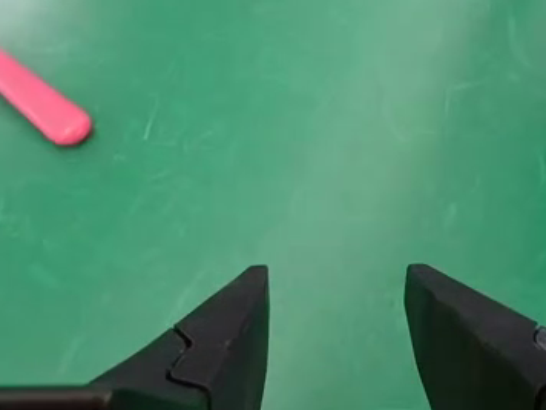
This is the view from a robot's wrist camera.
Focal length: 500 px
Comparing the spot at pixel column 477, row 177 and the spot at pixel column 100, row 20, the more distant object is the spot at pixel column 100, row 20.
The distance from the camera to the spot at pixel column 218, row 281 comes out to 19.0 cm.
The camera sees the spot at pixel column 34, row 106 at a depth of 22.9 cm.
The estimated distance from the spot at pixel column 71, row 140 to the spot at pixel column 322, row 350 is 14.3 cm.
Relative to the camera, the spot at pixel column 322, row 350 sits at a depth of 17.5 cm.
